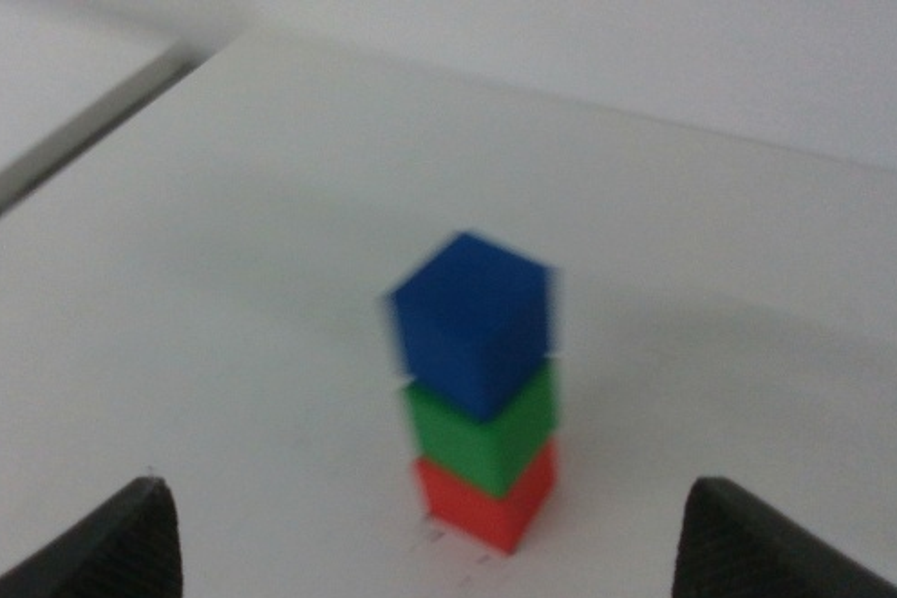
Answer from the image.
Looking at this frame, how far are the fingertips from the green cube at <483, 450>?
23.2 centimeters.
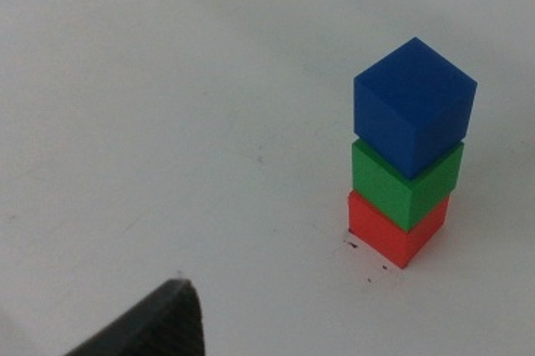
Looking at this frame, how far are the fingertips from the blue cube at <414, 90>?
25.5 centimeters.
